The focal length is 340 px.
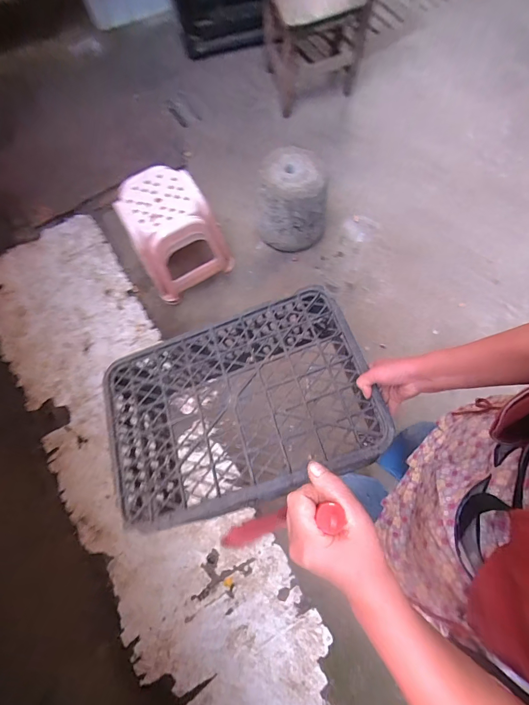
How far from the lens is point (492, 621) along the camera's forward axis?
40.1 centimetres

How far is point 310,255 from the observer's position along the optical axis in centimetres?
141.8

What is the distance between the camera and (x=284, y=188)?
1.20 meters

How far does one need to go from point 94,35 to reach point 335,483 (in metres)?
2.67

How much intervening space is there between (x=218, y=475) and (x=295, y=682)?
98.2 cm

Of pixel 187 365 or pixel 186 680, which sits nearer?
pixel 187 365

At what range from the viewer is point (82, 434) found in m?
1.28

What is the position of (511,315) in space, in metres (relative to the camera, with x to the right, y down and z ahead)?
(1.012, -0.153, 1.389)

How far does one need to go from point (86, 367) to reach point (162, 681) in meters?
1.07

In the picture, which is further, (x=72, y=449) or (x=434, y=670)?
(x=72, y=449)

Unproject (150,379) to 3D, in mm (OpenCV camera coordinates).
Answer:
(-223, 53, 662)

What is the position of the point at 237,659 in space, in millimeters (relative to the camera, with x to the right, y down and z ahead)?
(-84, 974, 1073)

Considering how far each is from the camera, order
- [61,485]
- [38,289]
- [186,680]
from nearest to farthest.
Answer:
[186,680] → [61,485] → [38,289]

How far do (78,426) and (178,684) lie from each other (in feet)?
2.96

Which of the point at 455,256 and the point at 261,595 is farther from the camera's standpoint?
the point at 455,256

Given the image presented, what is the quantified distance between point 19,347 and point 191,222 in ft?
2.96

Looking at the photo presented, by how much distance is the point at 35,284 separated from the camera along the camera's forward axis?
1460 millimetres

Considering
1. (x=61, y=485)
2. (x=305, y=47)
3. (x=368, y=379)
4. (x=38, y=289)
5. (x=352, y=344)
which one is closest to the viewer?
(x=368, y=379)

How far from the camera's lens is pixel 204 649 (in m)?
1.08

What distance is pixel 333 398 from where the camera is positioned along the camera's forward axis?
57.7 centimetres

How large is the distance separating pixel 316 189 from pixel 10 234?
1.48 metres

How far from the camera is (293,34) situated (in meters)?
1.51

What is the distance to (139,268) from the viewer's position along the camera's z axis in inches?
55.96
